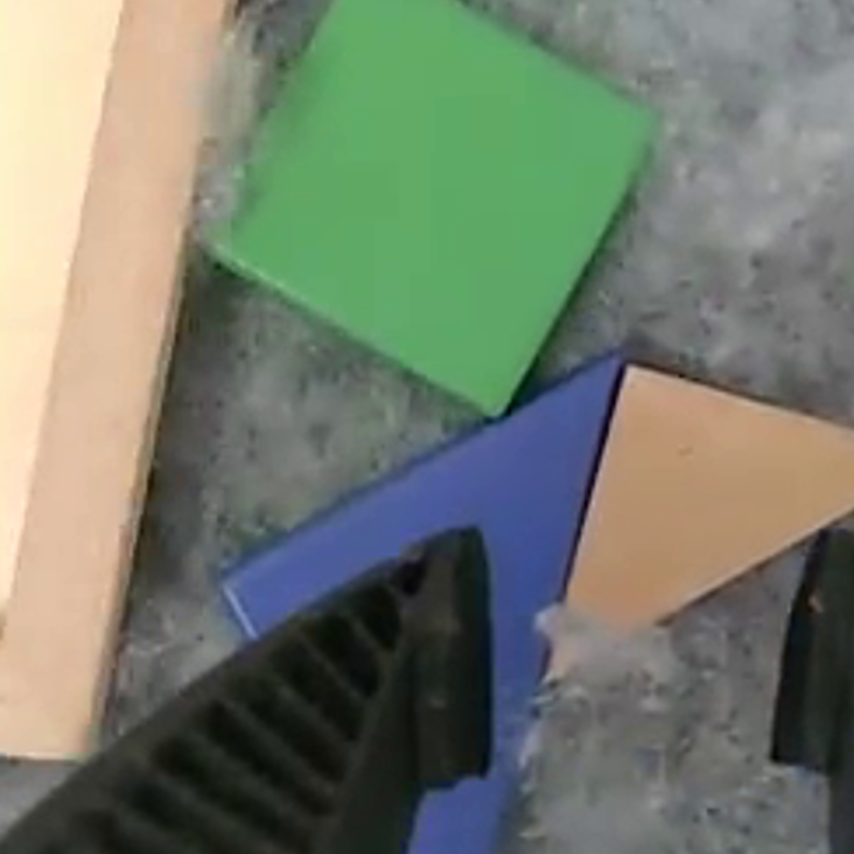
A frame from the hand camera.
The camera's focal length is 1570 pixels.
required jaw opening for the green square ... 36 mm
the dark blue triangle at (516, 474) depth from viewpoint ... 162 mm
